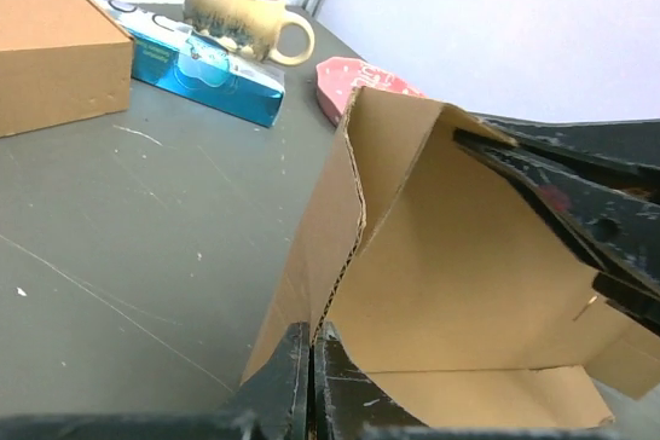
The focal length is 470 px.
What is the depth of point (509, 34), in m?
0.624
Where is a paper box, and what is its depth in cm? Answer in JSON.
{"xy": [17, 57], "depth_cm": 30.4}
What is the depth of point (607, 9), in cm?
55.0
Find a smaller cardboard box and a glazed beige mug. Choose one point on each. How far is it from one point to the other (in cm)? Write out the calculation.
Smaller cardboard box: pixel (175, 61), depth ≈ 43.3 cm
Glazed beige mug: pixel (243, 15), depth ≈ 45.3 cm
Difference across the image ≈ 8.0 cm
Depth difference = 45.3 - 43.3 = 2.0 cm
Straight-line distance = √(difference across the image² + depth difference²) = √(8.0² + 2.0²) = 8.2 cm
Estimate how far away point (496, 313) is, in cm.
30.1
